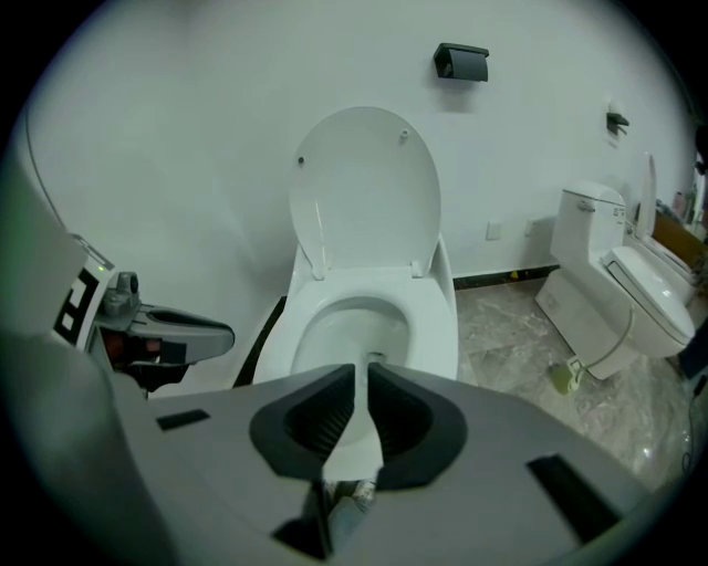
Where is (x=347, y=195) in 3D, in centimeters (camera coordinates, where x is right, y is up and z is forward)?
(-2.9, 20.2, 37.0)

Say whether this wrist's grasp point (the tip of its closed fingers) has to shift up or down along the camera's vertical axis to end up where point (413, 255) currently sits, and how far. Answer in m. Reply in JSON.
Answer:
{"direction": "up", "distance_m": 0.111}

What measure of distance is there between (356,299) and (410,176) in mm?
305

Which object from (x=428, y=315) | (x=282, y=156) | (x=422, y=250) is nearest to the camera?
(x=428, y=315)

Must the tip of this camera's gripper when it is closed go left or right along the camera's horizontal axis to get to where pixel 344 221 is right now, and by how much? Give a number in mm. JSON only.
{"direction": "left", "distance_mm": 32}

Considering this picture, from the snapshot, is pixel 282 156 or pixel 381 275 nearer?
pixel 381 275

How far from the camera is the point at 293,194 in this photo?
387mm

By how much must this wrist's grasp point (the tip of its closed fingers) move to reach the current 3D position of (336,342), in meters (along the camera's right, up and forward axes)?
(-0.060, -0.126, 0.356)

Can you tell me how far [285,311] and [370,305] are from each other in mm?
212

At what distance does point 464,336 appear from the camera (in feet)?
2.173

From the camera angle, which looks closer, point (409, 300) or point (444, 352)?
point (444, 352)

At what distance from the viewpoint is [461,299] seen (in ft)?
2.728

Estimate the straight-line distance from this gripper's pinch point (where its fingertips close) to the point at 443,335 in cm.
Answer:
21.0

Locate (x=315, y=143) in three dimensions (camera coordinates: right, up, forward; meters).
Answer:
(-0.106, 0.326, 0.324)

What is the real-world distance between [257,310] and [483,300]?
1.258 metres

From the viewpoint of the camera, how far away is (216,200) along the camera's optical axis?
23.39 inches

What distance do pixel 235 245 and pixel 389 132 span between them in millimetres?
838

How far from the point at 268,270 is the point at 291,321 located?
0.692 m

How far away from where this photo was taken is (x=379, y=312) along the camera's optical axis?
43.5 centimetres

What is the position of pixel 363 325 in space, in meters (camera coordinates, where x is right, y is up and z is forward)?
(0.009, -0.132, 0.474)

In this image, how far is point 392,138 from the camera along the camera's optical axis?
0.945 ft

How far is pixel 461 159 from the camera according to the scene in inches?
19.99

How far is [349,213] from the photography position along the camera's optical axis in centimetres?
39.0

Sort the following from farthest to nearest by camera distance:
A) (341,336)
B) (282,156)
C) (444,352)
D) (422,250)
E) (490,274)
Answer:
(490,274) → (282,156) → (341,336) → (422,250) → (444,352)

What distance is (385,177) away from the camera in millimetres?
332

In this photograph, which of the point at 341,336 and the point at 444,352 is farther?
the point at 341,336

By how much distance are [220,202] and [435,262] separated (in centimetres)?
94.1
